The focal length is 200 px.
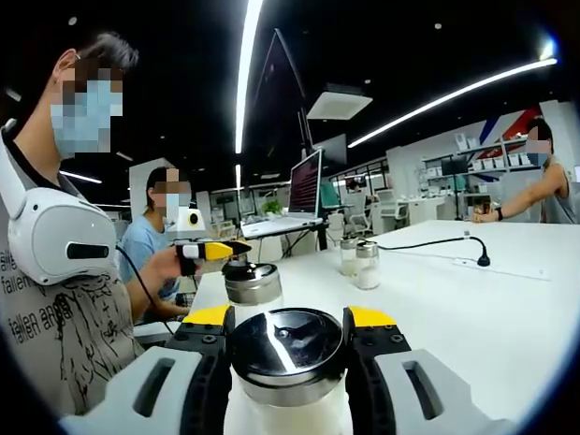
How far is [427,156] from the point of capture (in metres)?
4.176

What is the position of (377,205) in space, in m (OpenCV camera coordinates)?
(1.786, -0.251, 3.752)

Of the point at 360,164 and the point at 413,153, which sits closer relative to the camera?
the point at 413,153

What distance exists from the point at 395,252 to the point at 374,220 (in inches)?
141.72

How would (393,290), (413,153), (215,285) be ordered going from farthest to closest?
(413,153) → (215,285) → (393,290)

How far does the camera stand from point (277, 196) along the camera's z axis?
16.650ft

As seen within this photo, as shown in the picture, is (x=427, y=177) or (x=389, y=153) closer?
(x=427, y=177)

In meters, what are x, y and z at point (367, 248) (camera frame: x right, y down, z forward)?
(0.153, 0.061, 0.367)

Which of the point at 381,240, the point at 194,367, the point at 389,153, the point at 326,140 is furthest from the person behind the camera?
the point at 389,153

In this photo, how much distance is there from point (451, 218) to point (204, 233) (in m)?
4.259

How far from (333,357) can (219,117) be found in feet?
12.833

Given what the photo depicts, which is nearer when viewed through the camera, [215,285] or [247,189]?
[215,285]

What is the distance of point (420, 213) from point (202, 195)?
5305 mm

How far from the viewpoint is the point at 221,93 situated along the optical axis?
8.163 ft

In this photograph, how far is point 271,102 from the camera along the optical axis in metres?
0.775

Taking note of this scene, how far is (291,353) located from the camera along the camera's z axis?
75mm

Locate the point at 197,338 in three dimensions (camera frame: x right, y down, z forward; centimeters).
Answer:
(-4.0, 5.2, 6.7)

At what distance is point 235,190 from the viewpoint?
5302 mm

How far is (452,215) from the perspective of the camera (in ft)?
9.723

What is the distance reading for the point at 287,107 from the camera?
63.4cm

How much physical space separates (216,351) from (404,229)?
3.303 ft

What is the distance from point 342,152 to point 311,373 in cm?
202.8

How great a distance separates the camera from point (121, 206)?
394.7 cm
